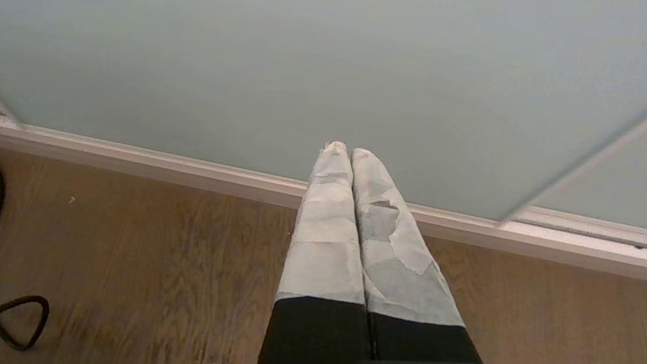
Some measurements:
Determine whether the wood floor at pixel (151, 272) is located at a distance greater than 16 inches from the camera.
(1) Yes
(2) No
1

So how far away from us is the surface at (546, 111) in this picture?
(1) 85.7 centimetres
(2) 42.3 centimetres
2

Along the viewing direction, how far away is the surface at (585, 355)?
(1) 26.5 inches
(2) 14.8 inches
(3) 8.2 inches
1

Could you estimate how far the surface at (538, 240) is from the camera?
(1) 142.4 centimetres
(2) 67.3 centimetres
2

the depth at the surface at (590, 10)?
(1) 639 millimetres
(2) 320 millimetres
2

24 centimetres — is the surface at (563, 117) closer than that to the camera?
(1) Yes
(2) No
2

